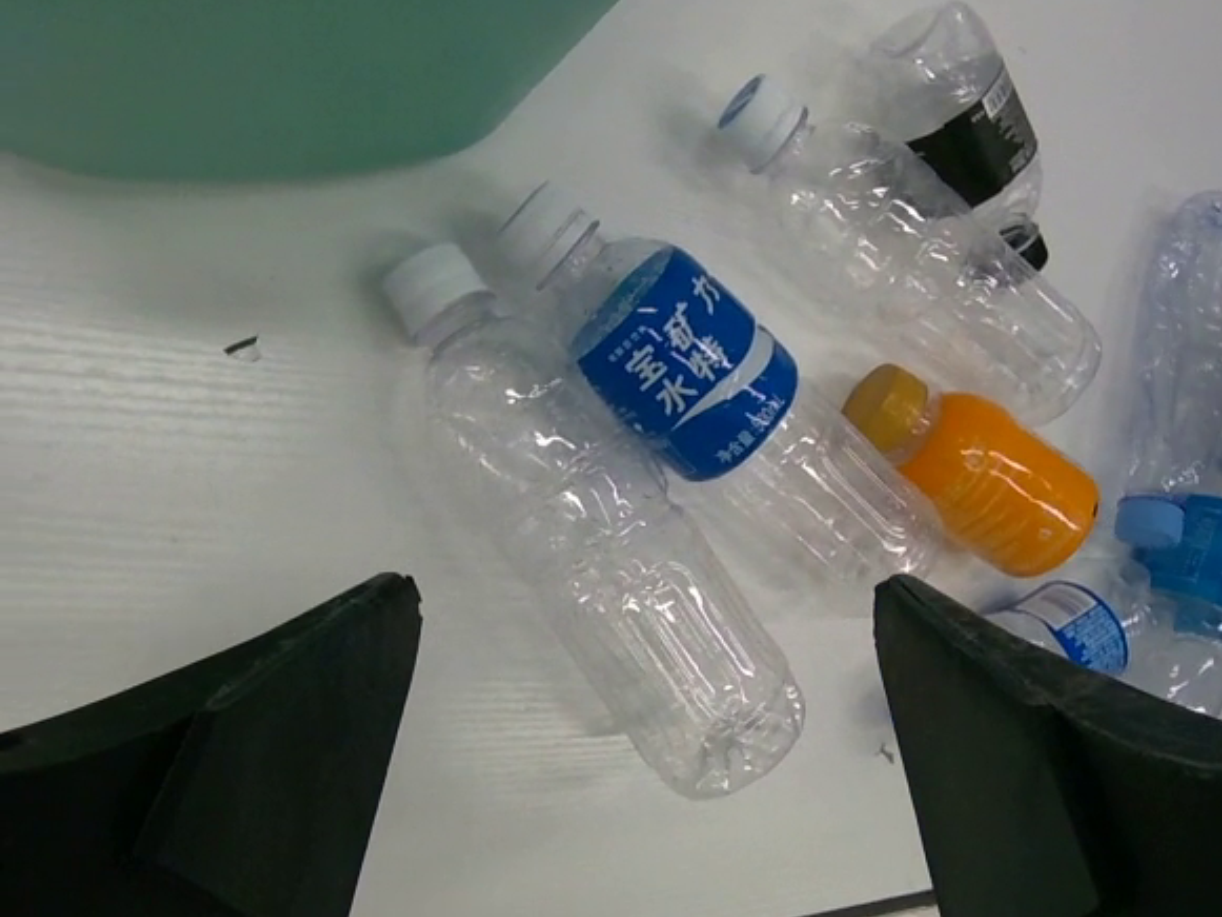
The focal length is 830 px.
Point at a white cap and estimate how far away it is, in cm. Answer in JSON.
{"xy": [760, 120], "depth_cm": 31.4}
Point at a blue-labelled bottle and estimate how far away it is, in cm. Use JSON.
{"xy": [665, 345], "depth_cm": 27.5}
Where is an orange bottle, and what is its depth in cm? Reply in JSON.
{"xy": [1012, 499], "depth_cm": 35.9}
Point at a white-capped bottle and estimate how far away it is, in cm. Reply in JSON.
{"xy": [619, 568], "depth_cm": 27.3}
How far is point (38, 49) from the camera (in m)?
0.183
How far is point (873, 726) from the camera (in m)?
0.395
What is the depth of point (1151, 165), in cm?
50.3
